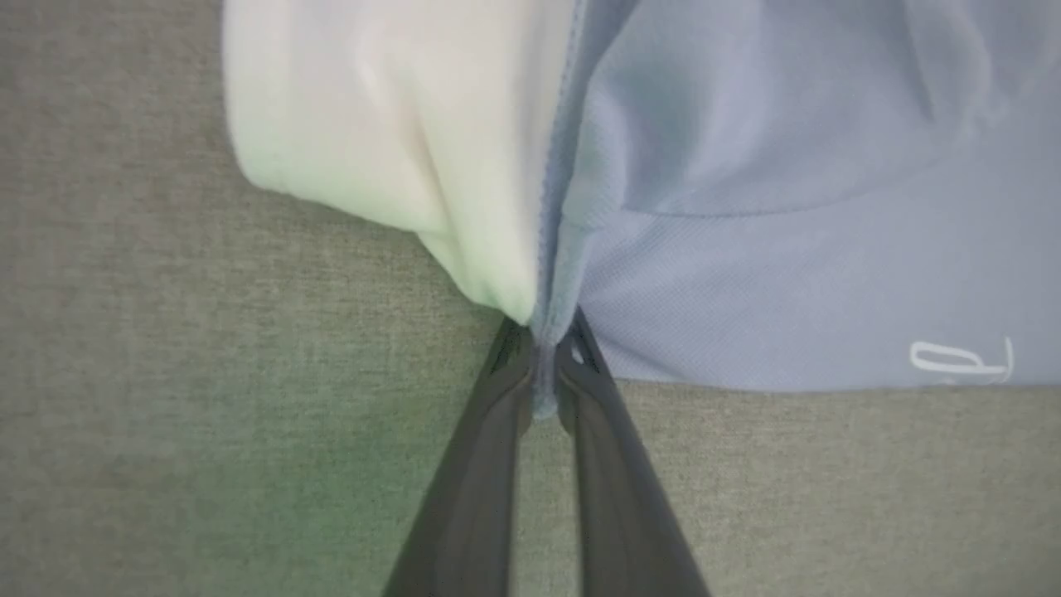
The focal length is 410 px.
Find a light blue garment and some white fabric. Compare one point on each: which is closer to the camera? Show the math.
Light blue garment: pixel (805, 197), depth ≈ 10.1 cm
White fabric: pixel (392, 94), depth ≈ 8.0 cm
Depths: 8.0 < 10.1
Closer: white fabric
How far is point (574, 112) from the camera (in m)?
0.087
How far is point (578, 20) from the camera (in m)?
0.084
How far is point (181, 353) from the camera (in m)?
0.081
